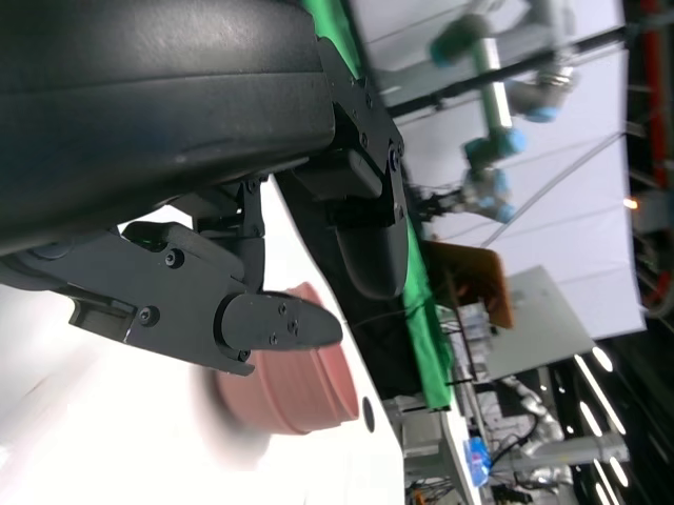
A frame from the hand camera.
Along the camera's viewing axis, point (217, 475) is 30.7 centimeters out.
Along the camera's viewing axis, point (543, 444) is 260.1 centimeters out.
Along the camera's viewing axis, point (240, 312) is 11.2 centimeters out.
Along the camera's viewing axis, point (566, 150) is 211.9 centimeters out.
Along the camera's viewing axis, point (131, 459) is 24.0 centimeters out.
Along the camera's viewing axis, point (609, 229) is 232.6 centimeters out.
